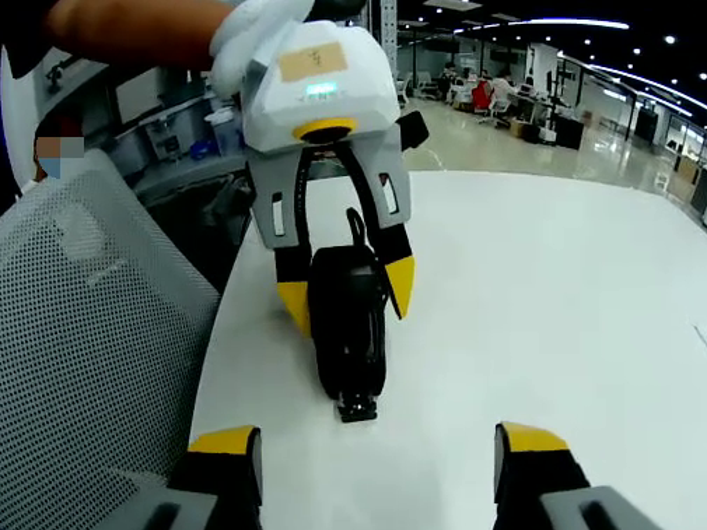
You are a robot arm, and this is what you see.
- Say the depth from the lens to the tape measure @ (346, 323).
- 16.7 centimetres.
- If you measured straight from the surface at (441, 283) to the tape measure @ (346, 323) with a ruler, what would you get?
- 14.5 centimetres.
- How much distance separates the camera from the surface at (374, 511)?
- 12.7 centimetres.
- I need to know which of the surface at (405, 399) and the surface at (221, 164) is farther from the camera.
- The surface at (221, 164).
